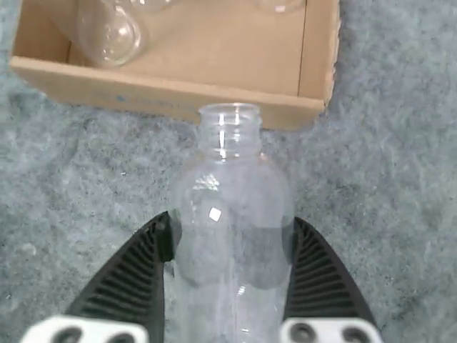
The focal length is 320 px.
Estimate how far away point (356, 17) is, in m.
0.231
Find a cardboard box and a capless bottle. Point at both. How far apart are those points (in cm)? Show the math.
Cardboard box: at (171, 91), depth ≈ 15.9 cm
Capless bottle: at (230, 186), depth ≈ 11.5 cm
Offset in the image plane ≈ 5.4 cm
Depth offset = 15.9 - 11.5 = 4.4 cm
Straight-line distance = √(offset in the image plane² + depth offset²) = √(5.4² + 4.4²) = 7.0 cm
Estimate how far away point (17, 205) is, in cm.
19.7
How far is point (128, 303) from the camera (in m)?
0.086
